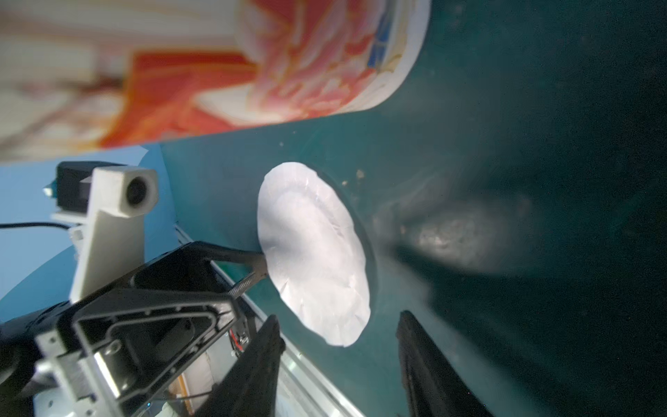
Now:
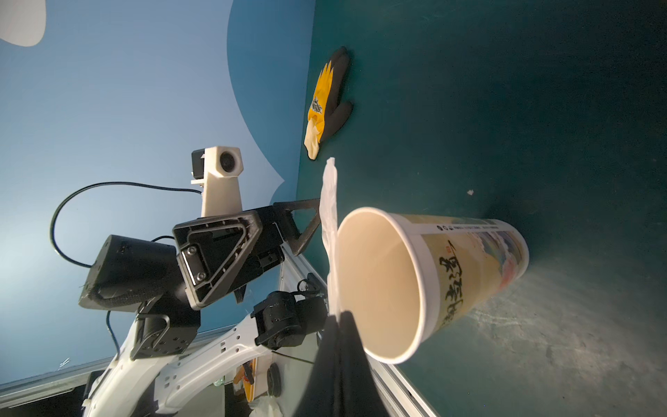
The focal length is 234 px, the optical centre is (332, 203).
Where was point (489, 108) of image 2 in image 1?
out of view
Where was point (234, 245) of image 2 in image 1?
moved
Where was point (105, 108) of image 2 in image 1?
out of view
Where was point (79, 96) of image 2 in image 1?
out of view
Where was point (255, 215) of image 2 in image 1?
moved
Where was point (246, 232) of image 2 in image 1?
moved
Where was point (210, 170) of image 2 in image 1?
moved
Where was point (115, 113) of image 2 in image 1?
out of view
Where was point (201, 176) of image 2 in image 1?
moved
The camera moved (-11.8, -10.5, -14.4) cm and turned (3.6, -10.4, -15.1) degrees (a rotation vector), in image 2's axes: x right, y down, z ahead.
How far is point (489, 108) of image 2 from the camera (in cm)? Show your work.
Match in image 1: out of view, so can't triangulate
Depth by eye ≈ 25.2 cm
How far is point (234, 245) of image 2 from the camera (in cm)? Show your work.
Match in image 1: it moved, so can't triangulate
Depth by eye ≈ 19.6 cm
